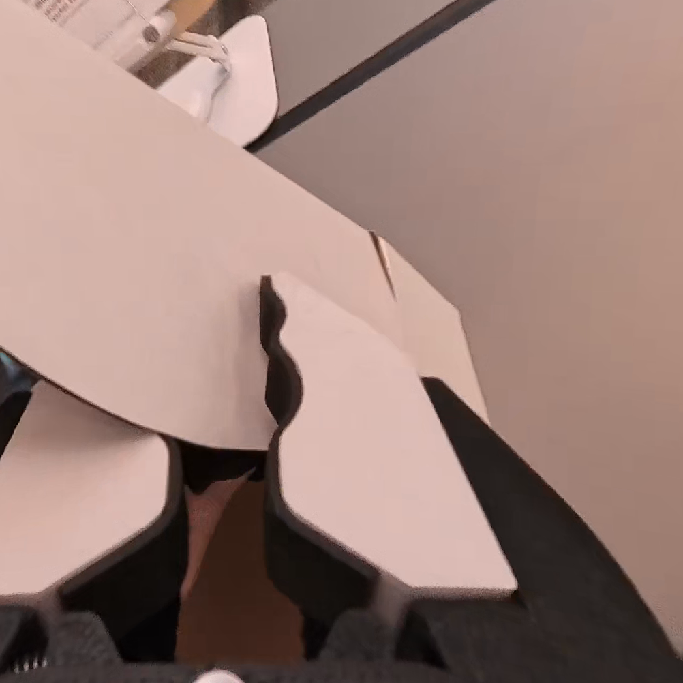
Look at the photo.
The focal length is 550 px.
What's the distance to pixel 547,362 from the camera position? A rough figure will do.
~12 in

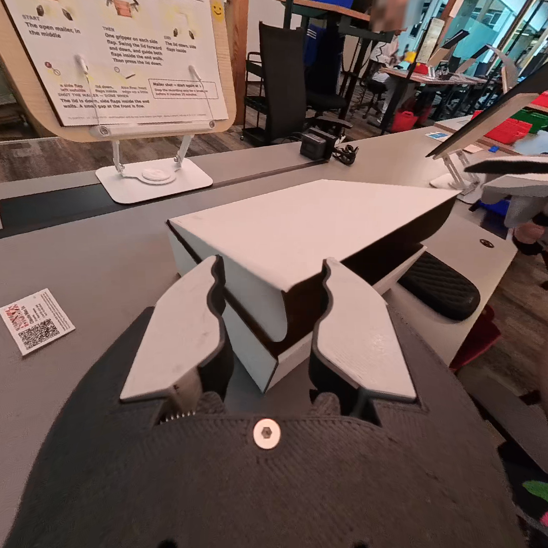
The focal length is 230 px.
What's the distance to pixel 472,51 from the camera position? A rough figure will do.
~183 in

